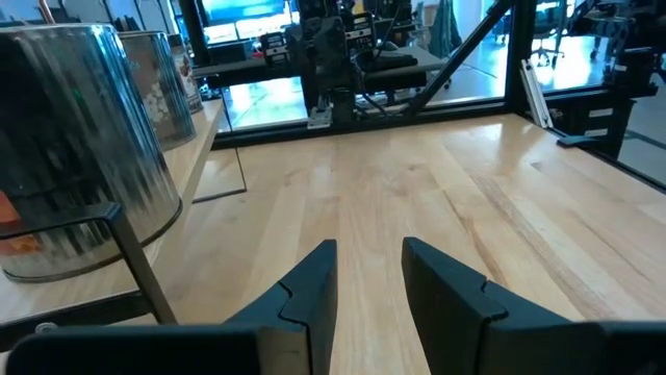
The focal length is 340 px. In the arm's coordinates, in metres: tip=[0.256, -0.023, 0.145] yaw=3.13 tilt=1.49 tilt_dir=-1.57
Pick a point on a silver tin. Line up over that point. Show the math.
Silver tin: pixel (160, 88)
Where the gripper would land: below the picture
Offset right in the picture: about -0.148 m
Offset up in the picture: about 0.187 m
Picture right, in the arm's axes = (cos(yaw), sin(yaw)) = (cos(3.13), sin(3.13)) = (-1.000, 0.012)
Picture up, in the arm's axes = (-sin(yaw), cos(yaw)) = (-0.012, -1.000)
Move = offset right * picture right + offset up * picture up = -0.148 * (-1.000, 0.012) + 0.187 * (-0.012, -1.000) = (0.146, -0.189) m
New position = tip + move = (0.256, -0.023) + (0.146, -0.189) = (0.402, -0.212) m
Distance to move = sqrt(0.146^2 + (-0.189)^2) = 0.239 m
Lined up already (within 0.02 m)? 0.239 >= 0.02, so no
